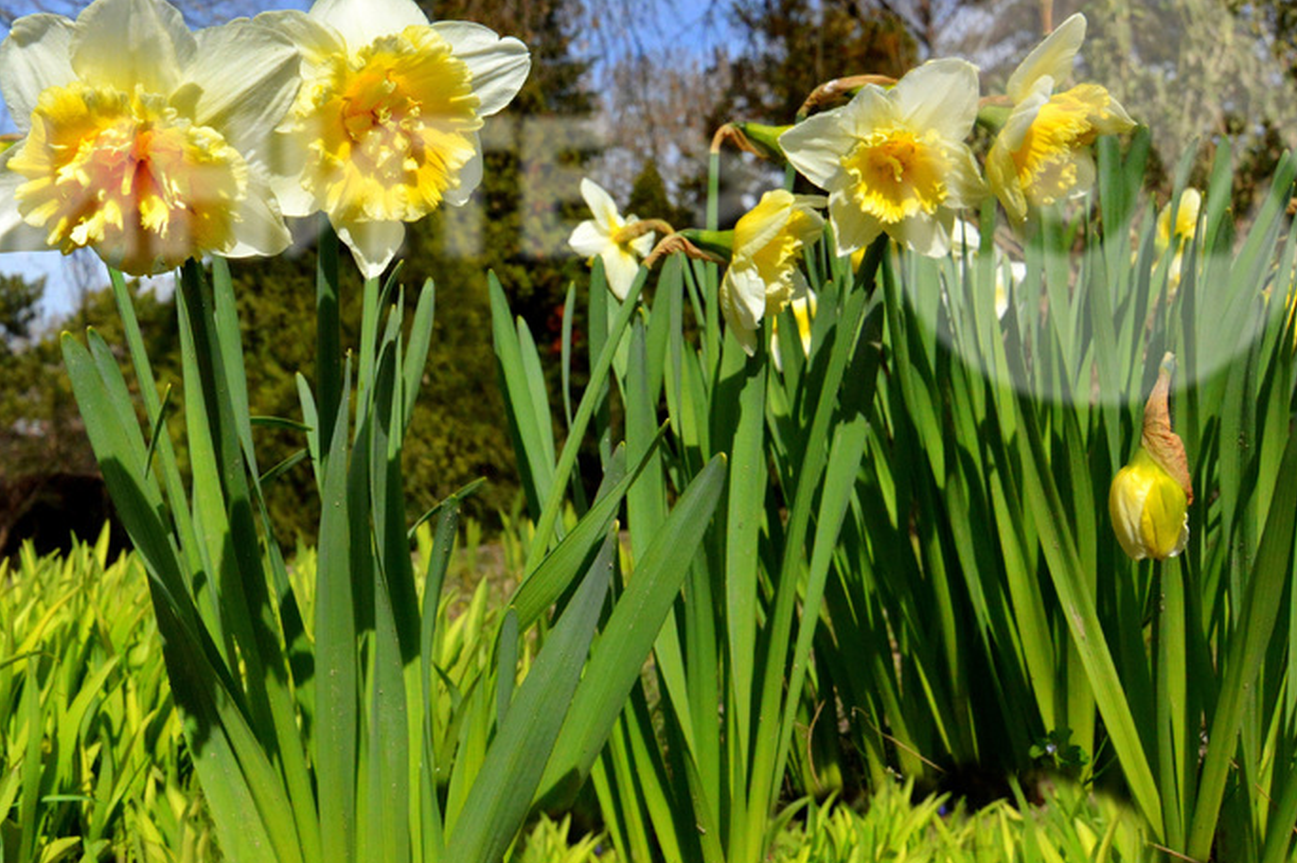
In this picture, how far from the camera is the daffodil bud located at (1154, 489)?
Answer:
47.1 cm
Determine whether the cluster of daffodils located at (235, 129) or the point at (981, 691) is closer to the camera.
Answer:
The cluster of daffodils located at (235, 129)
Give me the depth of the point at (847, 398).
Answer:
53.1 cm
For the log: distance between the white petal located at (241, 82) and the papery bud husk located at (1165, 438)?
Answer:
34.6 cm
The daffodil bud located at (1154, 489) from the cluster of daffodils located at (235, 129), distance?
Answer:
34.1 cm
